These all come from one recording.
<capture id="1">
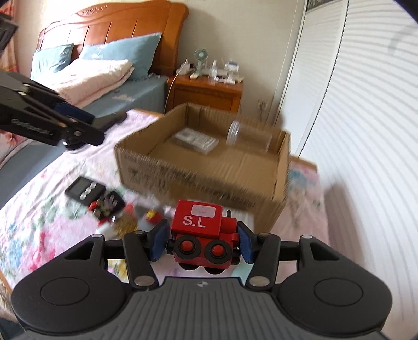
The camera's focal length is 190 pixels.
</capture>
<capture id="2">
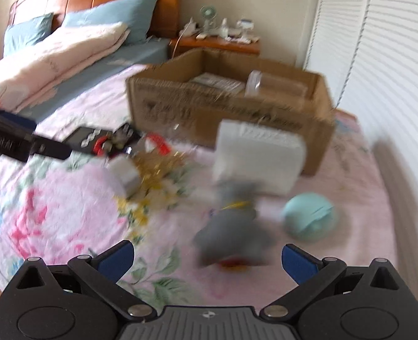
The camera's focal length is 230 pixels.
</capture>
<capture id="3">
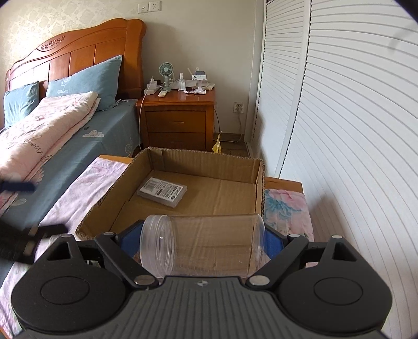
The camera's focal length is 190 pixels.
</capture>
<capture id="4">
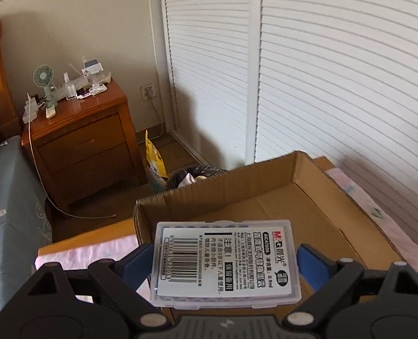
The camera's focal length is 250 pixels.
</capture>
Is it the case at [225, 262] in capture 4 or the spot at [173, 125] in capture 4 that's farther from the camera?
That would be the spot at [173, 125] in capture 4.
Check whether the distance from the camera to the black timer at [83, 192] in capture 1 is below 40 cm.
Yes.
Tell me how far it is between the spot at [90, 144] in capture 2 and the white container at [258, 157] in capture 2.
Roughly 21.1 cm.
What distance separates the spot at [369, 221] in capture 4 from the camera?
About 24.3 cm.
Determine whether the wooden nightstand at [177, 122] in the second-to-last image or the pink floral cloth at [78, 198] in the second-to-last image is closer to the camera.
The nearer one is the pink floral cloth.
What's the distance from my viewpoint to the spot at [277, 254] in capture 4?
Close to 13.8 cm.
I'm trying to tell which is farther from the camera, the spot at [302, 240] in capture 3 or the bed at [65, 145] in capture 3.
The bed at [65, 145] in capture 3 is further away.
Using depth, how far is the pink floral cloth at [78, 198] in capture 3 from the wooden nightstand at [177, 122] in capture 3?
About 86.5 cm, straight-line.
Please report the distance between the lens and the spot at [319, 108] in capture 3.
About 46.2 cm from the camera.
